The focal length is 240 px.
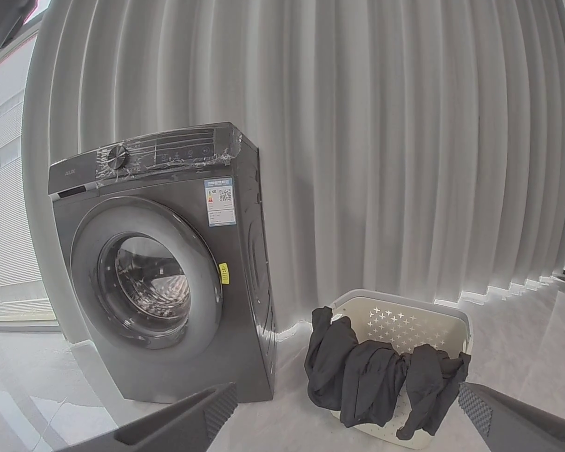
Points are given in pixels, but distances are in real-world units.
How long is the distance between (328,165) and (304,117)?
0.733ft

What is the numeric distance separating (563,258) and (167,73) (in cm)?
278.7

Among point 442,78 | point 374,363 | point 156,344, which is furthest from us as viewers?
point 442,78

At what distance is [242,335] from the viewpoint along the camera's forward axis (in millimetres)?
646

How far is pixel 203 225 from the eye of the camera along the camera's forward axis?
23.60 inches

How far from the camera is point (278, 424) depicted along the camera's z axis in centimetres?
60.3

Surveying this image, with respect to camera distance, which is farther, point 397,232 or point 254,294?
point 397,232

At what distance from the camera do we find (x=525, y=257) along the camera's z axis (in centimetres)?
105.3

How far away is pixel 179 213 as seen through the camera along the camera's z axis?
59.7 cm

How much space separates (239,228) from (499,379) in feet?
3.357

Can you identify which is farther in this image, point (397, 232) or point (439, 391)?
point (397, 232)

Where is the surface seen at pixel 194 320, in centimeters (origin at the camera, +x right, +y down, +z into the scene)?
(-24.0, 23.8, 60.7)

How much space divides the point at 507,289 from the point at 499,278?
12.1 centimetres

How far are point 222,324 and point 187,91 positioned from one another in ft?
3.099

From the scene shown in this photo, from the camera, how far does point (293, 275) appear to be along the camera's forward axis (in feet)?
3.659

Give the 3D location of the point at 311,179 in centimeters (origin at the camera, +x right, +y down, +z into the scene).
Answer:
(11.3, -19.2, 98.5)

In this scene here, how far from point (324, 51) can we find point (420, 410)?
122.4cm

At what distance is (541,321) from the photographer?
0.728 meters

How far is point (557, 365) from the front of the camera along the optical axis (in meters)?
0.450

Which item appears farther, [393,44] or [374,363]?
[393,44]

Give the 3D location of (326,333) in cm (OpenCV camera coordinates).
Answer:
(9.2, 24.1, 50.1)

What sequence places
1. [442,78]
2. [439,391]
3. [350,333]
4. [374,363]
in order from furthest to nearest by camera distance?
[442,78] → [350,333] → [374,363] → [439,391]

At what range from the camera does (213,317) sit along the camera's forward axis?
0.586m
